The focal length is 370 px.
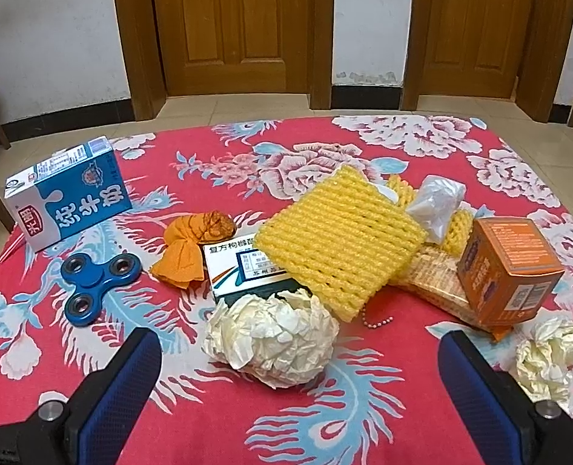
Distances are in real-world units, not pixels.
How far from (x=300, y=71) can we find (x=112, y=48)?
3.099ft

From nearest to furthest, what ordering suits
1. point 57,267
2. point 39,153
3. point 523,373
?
1. point 523,373
2. point 57,267
3. point 39,153

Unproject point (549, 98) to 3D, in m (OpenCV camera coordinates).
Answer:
(1.512, -0.778, 1.654)

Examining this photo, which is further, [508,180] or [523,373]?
[508,180]

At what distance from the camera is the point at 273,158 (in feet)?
1.219

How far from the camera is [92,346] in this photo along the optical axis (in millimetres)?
217

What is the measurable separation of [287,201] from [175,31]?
5.859 ft

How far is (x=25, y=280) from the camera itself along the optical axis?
0.850 feet

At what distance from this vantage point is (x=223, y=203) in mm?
322

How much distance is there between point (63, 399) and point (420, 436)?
21.4cm

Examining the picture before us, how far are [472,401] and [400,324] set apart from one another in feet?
0.482

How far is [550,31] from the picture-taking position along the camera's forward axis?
1.450 m

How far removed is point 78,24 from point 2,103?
0.700m

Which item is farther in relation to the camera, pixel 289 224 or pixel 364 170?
pixel 364 170

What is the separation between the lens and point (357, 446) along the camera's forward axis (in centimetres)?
17.0

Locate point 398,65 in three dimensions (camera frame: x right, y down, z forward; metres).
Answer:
(0.525, -0.794, 1.588)

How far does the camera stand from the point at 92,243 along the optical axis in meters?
0.290

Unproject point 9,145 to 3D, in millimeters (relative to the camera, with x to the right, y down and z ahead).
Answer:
(-1619, -498, 1684)

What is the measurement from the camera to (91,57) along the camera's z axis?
1485 mm

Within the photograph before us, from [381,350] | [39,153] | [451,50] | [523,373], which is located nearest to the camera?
[523,373]

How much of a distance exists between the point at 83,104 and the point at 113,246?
1.775 metres

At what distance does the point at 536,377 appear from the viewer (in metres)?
0.151

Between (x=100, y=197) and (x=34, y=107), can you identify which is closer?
(x=100, y=197)
